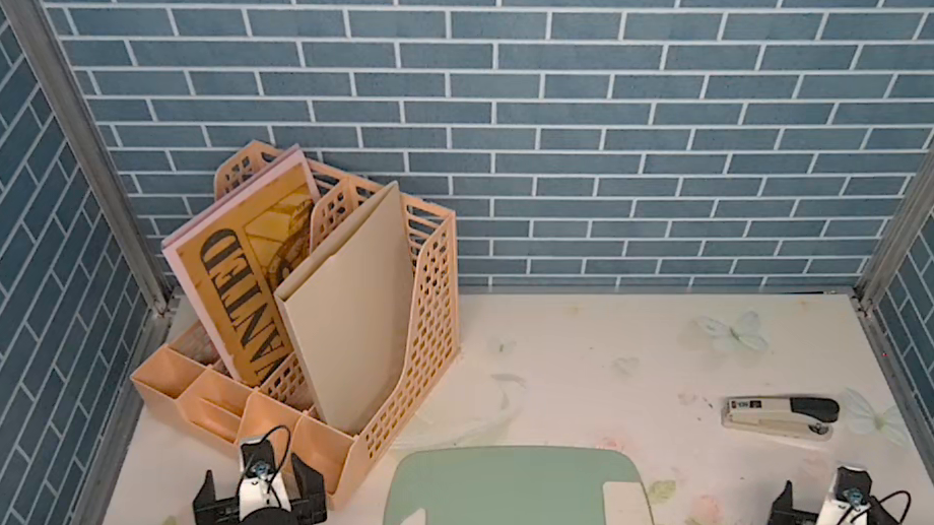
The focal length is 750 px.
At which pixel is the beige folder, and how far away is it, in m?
(348, 310), 0.957 m
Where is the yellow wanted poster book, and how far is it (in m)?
(230, 256), 0.923 m
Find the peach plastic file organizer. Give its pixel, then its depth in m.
(254, 157), 1.048 m
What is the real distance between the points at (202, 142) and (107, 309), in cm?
29.1
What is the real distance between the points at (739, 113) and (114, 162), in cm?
88.9
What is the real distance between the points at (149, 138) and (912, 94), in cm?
104.7
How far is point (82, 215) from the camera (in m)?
1.060
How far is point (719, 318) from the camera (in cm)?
120.8
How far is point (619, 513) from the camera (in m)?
0.975
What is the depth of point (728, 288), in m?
1.266
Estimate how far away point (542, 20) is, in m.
0.925
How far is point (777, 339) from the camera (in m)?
1.192
